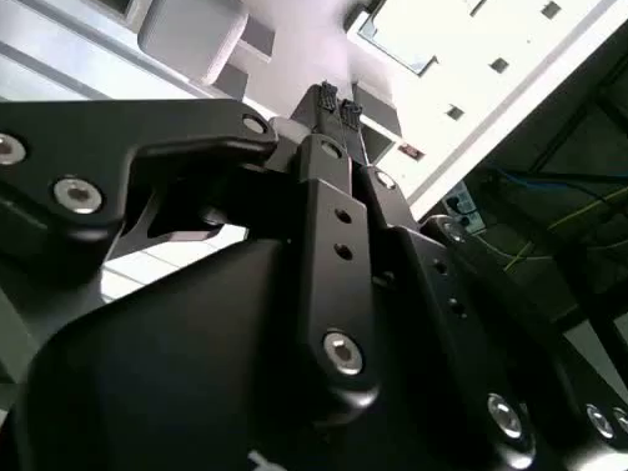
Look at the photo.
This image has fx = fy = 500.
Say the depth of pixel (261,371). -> 2.8 inches, roughly.
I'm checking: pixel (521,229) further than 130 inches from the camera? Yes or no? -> No.
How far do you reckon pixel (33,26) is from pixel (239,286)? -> Roughly 11.3 inches in a straight line.
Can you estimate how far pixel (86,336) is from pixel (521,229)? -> About 60.0 inches.
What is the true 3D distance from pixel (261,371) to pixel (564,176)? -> ~49.4 inches
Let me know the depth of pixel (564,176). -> Around 46.0 inches.
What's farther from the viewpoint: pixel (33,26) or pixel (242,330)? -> Pixel (33,26) is farther.
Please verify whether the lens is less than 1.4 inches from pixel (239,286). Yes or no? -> No.
